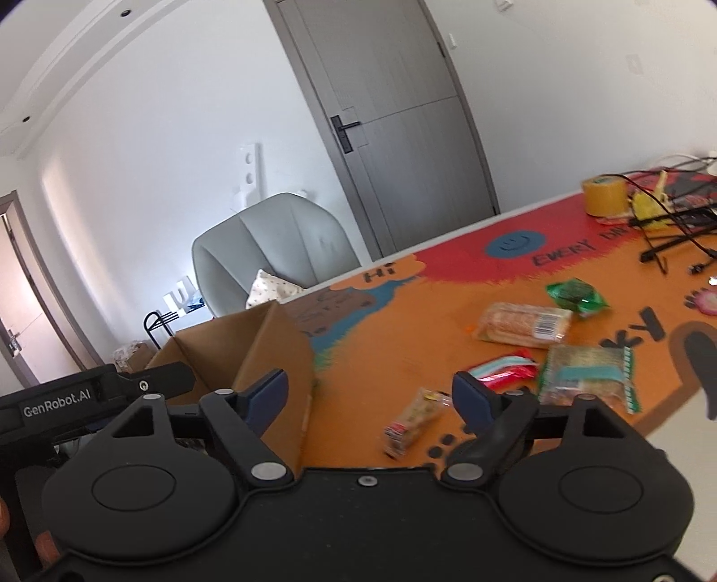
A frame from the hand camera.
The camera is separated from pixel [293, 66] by 1.54 metres.
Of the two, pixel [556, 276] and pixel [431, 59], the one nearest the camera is pixel [556, 276].
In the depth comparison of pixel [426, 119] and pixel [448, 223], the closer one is pixel [426, 119].
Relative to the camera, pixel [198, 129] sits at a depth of 1.64 metres.
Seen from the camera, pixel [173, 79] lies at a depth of 1.47 metres.
